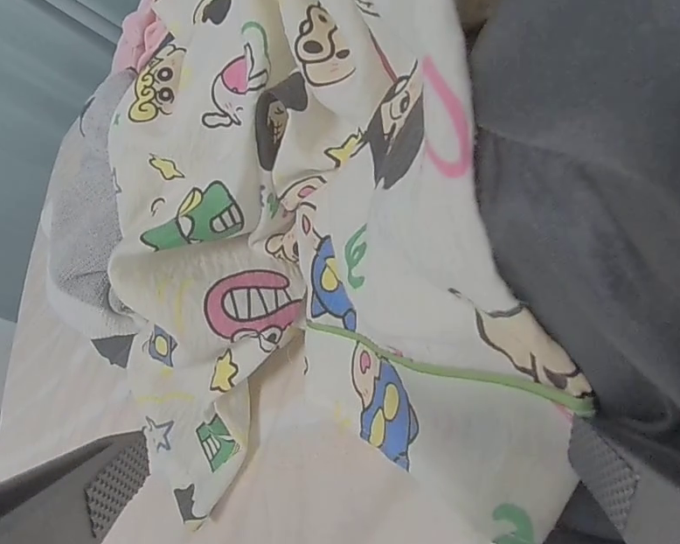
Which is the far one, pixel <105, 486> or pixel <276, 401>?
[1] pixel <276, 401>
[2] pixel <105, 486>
1
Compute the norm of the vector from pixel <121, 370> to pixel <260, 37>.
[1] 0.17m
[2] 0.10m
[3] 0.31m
3
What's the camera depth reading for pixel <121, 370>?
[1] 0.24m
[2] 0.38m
2
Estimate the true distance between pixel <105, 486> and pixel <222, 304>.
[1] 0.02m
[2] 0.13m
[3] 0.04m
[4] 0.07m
2
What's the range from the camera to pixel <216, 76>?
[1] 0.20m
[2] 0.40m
1
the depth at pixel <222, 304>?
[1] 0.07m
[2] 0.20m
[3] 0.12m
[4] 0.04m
2
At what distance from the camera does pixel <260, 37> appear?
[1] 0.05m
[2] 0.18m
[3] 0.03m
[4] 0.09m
2
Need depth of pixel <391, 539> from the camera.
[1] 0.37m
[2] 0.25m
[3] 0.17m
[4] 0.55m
3
